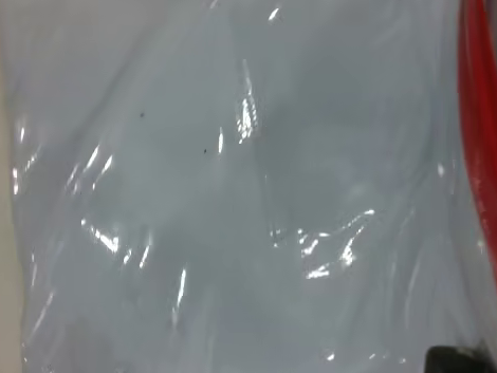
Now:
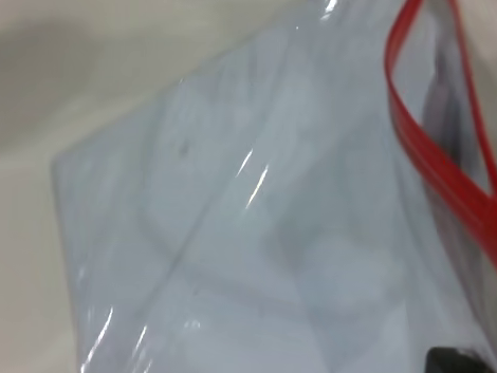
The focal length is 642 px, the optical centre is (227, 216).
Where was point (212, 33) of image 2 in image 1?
out of view
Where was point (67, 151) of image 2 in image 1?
out of view
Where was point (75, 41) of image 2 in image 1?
out of view
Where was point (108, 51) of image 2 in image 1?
out of view
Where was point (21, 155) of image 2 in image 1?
out of view
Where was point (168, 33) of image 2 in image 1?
out of view
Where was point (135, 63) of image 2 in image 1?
out of view
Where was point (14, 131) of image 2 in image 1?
out of view
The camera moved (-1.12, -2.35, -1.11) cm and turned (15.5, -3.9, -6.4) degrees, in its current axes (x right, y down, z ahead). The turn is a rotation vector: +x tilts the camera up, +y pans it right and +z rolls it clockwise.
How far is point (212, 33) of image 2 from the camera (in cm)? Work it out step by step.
In image 1: out of view, so can't triangulate
Depth by eye ≈ 38.9 cm
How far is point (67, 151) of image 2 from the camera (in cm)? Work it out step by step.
In image 1: out of view, so can't triangulate
Depth by eye ≈ 39.4 cm
